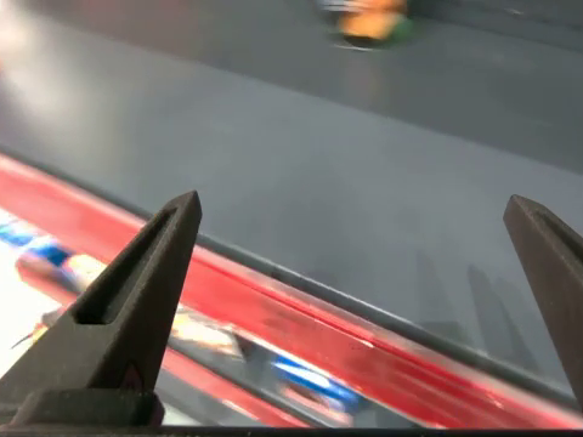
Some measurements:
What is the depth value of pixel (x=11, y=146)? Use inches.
9.8 in

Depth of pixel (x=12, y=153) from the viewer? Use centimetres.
24.5 cm

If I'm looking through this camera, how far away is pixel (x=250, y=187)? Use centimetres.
22.7 cm

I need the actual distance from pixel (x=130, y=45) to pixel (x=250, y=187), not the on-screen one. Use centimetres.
16.3 cm

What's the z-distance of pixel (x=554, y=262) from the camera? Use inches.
3.7 in

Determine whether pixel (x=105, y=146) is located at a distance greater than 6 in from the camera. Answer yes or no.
yes

